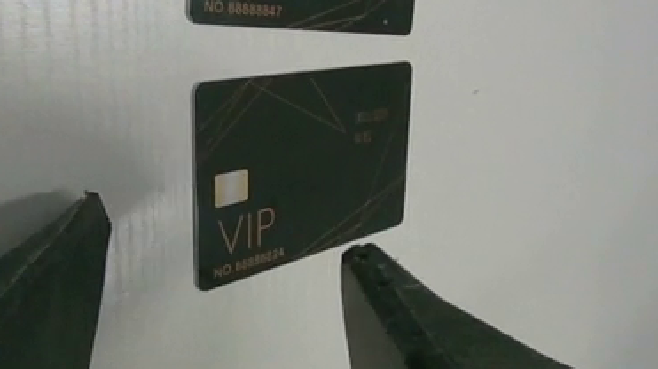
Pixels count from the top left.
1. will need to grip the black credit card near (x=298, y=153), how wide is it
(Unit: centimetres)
5.3
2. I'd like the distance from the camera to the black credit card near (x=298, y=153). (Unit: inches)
7.5
